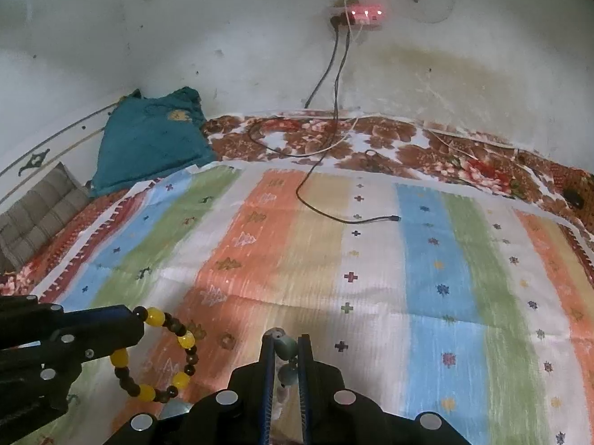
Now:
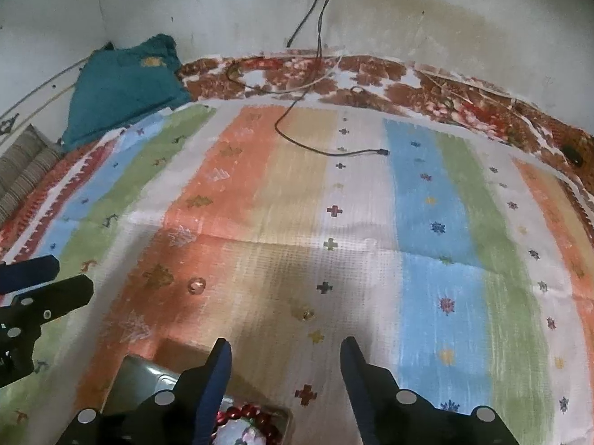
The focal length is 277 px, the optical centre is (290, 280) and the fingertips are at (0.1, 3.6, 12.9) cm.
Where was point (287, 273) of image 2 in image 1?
[309, 333]
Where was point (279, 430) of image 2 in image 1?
out of view
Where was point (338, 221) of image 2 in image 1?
[354, 286]
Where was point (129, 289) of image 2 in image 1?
[165, 340]
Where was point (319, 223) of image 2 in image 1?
[337, 289]
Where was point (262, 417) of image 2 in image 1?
out of view
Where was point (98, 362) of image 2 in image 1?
[134, 401]
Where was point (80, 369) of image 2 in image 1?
[116, 406]
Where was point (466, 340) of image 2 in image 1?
[467, 390]
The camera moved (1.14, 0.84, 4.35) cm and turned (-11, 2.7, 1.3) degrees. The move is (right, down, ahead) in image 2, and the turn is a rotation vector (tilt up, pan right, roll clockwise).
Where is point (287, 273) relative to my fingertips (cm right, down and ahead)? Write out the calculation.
Same point in image 1: (309, 333)
Lens distortion: small
Corrected for the turn = (309, 333) rotated by (11, -2.7, -1.3) degrees = (296, 279)
Disparity in x = 296 - 287 = 9 px, too small to triangulate
Depth by eye ≈ 30.0 cm
Right of the camera = (x - centre x) × depth / focal length = (287 - 290) × 30.0 / 277 = -0.3 cm
Down from the camera = (y - centre y) × depth / focal length = (273 - 280) × 30.0 / 277 = -0.8 cm
From the fingertips = (right, down, depth) - fingertips = (-0.3, -0.8, 30.0) - (0.1, 3.6, 12.9) = (-0.4, -4.4, 17.1) cm
Between the fingers? no
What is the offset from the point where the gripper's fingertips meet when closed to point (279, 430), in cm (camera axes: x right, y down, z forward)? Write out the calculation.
Same point in image 1: out of view, so can't triangulate
Depth by eye ≈ 19.9 cm
Right of the camera ≈ -0.9 cm
Down from the camera ≈ 12.2 cm
From the fingertips = (right, down, depth) - fingertips = (-0.9, 12.2, 19.9) - (0.1, 3.6, 12.9) = (-1.0, 8.6, 7.0) cm
Between the fingers? no
